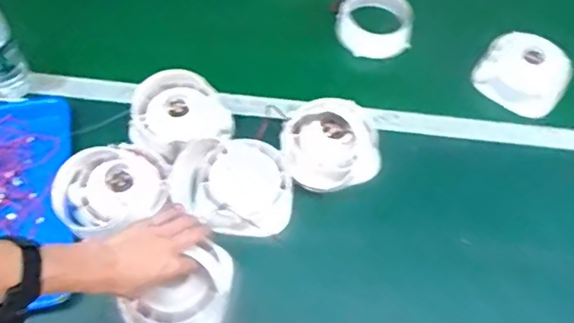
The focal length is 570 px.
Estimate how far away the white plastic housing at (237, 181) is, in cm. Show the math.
Edge pixels: (169, 188), (293, 188)
Actual size ≈ 18.1 cm
Size in pixels = 293 - 169 = 124 px
Distance = focal length * actual size / size in pixels = 570 * 18.1 / 124 = 83.2 cm
